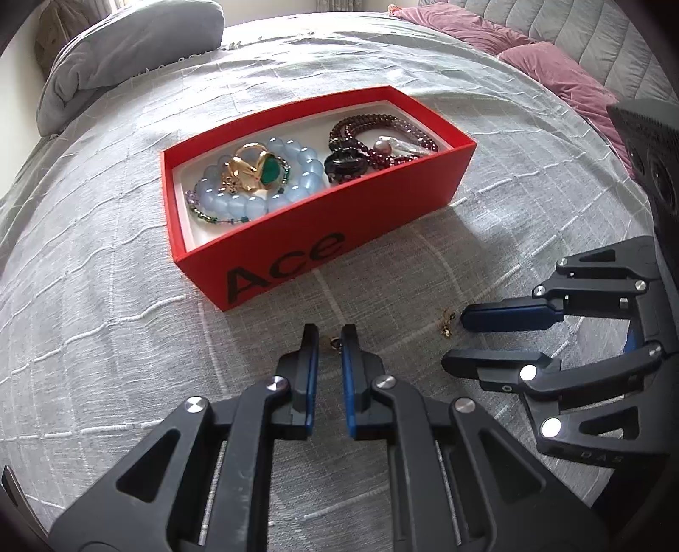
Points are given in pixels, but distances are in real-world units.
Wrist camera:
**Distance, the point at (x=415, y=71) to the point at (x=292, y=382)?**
The direct distance between the point at (x=415, y=71) and the point at (x=292, y=382) works out to 18.8 inches.

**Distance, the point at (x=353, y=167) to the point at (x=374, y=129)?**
The direct distance between the point at (x=353, y=167) and the point at (x=374, y=129) works out to 2.3 inches.

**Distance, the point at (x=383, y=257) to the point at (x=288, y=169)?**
The direct distance between the point at (x=383, y=257) and the point at (x=288, y=169) works out to 3.0 inches.

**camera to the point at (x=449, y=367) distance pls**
Relative to the camera, the point at (x=449, y=367) sits at a depth of 4.6 inches.

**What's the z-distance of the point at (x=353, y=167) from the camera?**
The z-distance from the camera to the point at (x=353, y=167) is 5.1 inches.

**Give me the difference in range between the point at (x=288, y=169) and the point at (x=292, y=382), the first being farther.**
The front-to-back separation from the point at (x=292, y=382) back to the point at (x=288, y=169) is 2.2 inches.

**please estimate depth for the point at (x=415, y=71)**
Along the camera's viewing axis, the point at (x=415, y=71) is 13.1 inches out.

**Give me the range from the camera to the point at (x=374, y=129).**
The camera's distance to the point at (x=374, y=129) comes out to 6.4 inches.

